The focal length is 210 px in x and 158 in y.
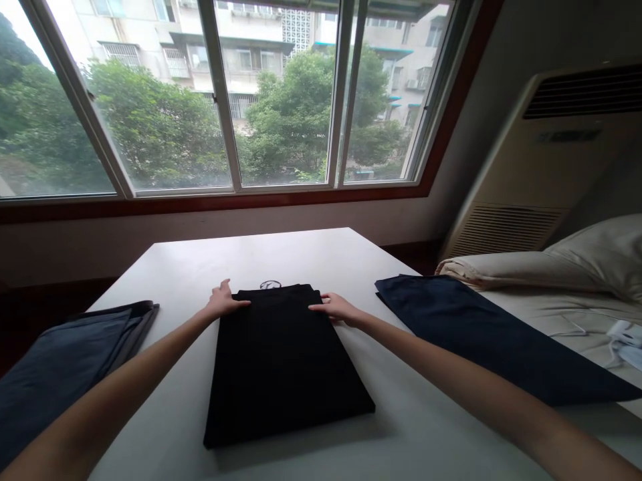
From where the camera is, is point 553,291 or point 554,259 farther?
point 554,259

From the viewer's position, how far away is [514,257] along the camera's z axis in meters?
1.387

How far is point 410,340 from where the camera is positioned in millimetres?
312

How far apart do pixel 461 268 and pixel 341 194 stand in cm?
111.5

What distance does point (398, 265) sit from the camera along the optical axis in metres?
0.721

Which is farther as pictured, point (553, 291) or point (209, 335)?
point (553, 291)

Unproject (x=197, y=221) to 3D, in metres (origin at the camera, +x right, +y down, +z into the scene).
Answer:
(-0.963, -0.195, 1.489)

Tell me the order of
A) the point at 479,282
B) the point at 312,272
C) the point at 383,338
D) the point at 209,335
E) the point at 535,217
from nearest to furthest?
the point at 383,338
the point at 209,335
the point at 312,272
the point at 479,282
the point at 535,217

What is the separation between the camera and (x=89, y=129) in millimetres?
907

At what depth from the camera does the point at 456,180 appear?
200.9cm

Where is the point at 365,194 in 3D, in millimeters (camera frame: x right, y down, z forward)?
(388, -553, 1978)

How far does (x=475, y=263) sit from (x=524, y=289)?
234 mm

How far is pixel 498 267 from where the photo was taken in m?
1.270

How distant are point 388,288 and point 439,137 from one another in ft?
5.851

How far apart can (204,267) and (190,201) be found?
3.377 feet

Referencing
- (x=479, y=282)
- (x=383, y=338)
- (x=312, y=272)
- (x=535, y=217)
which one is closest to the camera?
(x=383, y=338)

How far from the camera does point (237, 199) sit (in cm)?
152.8

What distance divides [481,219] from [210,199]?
204.8 centimetres

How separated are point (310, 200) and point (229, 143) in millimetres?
871

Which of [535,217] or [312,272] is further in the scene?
[535,217]

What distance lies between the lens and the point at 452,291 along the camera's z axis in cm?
57.4

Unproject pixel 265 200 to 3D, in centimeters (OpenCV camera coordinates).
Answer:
(-46.8, -44.5, 167.3)

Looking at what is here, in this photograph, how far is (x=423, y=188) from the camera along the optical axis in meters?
2.017
